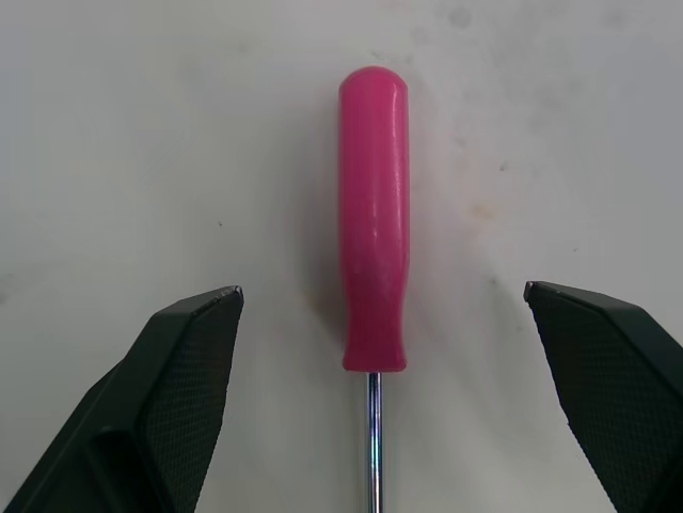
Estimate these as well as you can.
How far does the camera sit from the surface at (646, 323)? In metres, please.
0.069
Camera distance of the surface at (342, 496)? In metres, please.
0.125
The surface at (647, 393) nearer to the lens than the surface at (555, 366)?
Yes.
